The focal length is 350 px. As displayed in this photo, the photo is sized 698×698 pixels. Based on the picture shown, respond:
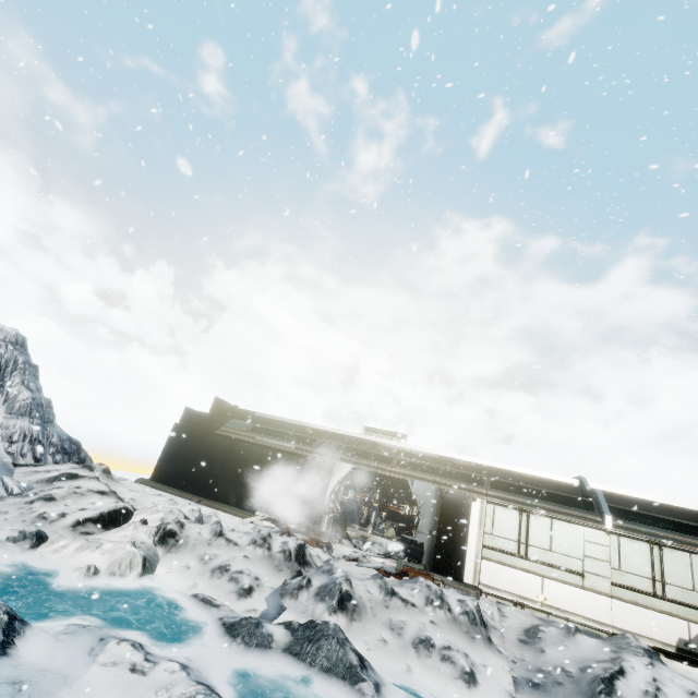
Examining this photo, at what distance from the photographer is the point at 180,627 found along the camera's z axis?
21.9ft

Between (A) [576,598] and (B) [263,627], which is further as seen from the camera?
(A) [576,598]

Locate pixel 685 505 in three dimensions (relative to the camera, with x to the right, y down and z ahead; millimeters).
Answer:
(12714, 5914, 13188)

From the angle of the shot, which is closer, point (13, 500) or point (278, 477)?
point (13, 500)

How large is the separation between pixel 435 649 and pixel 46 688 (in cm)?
659

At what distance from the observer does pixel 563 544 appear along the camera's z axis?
11.2 m

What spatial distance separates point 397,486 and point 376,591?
477 inches

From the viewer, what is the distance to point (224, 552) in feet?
30.4

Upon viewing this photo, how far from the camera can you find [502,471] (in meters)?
14.9

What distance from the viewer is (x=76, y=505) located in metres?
9.75

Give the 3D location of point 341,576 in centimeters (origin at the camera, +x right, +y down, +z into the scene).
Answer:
(-17, 561, 861)

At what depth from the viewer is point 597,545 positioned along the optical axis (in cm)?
1094

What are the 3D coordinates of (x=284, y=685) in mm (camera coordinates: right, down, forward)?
(-1057, 5479, 5684)

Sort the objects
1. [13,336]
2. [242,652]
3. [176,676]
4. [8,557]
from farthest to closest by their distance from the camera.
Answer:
[13,336], [8,557], [242,652], [176,676]

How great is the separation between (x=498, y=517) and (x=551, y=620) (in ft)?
9.63

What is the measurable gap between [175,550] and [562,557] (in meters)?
11.5

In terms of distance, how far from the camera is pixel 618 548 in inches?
424

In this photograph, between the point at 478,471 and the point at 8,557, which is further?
the point at 478,471

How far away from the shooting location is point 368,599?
841 centimetres

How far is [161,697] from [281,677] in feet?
7.31

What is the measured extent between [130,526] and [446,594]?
838 centimetres

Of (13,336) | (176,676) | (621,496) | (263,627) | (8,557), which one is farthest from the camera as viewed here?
(13,336)

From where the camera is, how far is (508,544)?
11547 millimetres
